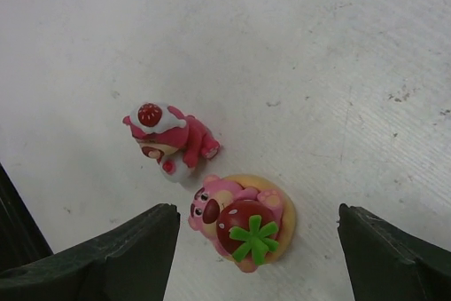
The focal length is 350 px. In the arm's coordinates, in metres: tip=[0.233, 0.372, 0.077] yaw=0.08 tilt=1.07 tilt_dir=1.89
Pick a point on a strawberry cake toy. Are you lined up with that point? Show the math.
Strawberry cake toy: pixel (172, 138)
Going straight down, the gripper lands at: (301, 201)
Offset right in the picture ≈ -0.066 m
Offset up in the picture ≈ 0.036 m
Picture right, in the arm's axes = (cos(yaw), sin(yaw)) = (cos(0.08), sin(0.08)) = (0.997, 0.080)
Picture up, in the arm's axes = (-sin(yaw), cos(yaw)) = (-0.080, 0.997)
Move = offset right × picture right + offset up × picture up = -0.066 × (0.997, 0.080) + 0.036 × (-0.080, 0.997) = (-0.069, 0.031) m
New position = tip + move = (0.233, 0.372) + (-0.069, 0.031) = (0.164, 0.403) m
Length of the move = √((-0.069)² + 0.031²) = 0.076 m
Lined up (within 0.02 m)? 0.076 ≥ 0.02, so no
